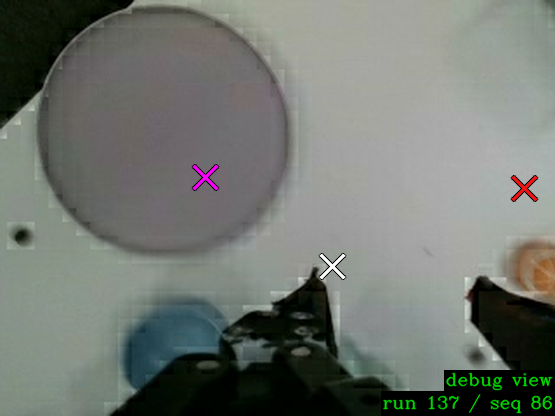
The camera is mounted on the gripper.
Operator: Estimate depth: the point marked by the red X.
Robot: roughly 53.4cm
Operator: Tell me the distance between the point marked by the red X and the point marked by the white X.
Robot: roughly 21.1cm
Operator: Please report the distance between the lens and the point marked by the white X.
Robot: roughly 53.2cm
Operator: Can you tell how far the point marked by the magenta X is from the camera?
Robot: roughly 52.0cm
